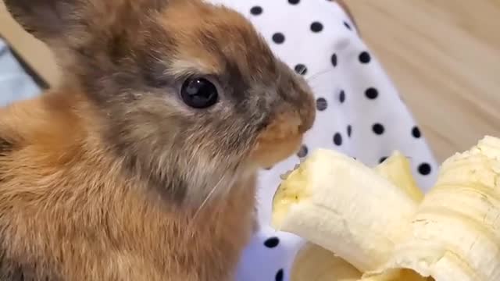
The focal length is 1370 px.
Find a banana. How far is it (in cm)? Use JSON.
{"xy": [342, 208], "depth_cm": 50.6}
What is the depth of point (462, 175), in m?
0.513
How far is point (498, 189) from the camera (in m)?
0.504
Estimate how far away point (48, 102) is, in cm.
52.2
